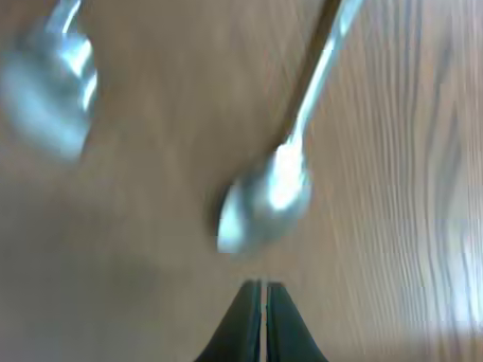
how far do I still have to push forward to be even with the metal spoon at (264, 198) About 7.9 cm.
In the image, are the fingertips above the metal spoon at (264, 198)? No.
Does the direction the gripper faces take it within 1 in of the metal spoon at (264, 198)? Yes.
